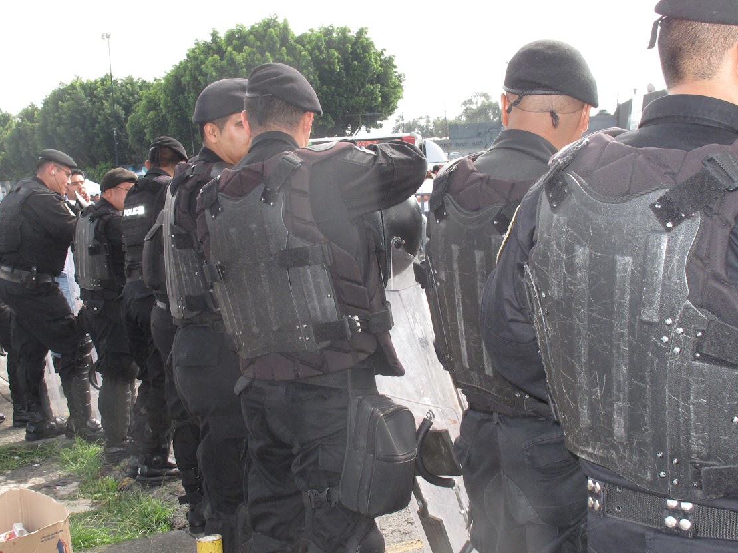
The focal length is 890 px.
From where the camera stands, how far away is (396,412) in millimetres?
2700

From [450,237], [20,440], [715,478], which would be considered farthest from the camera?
[20,440]

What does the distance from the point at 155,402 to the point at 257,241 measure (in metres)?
2.97

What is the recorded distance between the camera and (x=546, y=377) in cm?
199

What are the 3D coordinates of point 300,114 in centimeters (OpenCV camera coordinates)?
(-25, -58, 317)

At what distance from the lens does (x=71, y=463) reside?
598 cm

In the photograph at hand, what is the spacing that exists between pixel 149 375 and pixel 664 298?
14.7 ft

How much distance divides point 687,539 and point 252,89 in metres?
2.15

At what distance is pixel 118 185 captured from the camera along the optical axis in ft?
19.9

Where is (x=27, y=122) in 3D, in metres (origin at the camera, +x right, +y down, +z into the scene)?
(-26.83, -12.11, 69.20)

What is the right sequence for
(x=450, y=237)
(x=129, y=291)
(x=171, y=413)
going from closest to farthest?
(x=450, y=237), (x=171, y=413), (x=129, y=291)

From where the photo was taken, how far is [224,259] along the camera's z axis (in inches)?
121

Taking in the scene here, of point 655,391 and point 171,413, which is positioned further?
point 171,413

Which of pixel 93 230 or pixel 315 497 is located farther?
pixel 93 230

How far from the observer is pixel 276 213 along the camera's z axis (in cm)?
286

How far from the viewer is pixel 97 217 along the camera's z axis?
591 cm

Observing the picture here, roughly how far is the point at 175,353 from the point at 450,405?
1.19 meters

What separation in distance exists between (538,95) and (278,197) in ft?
2.87

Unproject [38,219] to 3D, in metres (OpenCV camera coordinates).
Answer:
(-2.45, -0.42, 6.53)

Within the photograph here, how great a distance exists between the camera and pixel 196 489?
14.9ft

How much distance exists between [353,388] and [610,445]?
4.26 feet

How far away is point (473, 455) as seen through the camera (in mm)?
2681

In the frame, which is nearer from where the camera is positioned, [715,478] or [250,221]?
[715,478]
